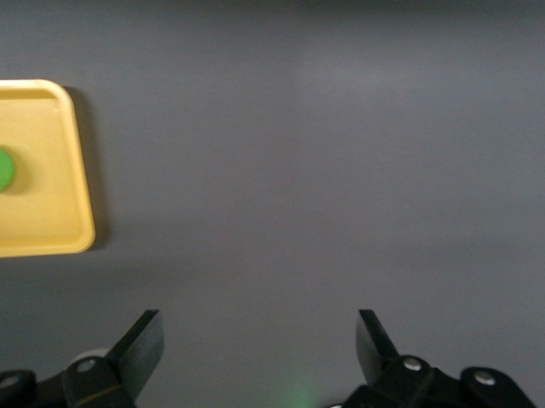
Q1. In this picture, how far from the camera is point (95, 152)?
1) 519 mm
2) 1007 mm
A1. 1) 519 mm

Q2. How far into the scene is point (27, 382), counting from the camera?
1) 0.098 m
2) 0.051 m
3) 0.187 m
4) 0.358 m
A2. 1) 0.098 m

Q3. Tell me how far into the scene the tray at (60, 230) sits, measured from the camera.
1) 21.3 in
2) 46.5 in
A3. 1) 21.3 in

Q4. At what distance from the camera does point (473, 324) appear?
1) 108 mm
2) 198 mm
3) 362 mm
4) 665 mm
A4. 4) 665 mm

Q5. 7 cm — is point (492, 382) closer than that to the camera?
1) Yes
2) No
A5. 2) No

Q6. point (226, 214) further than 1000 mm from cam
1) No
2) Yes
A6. 1) No

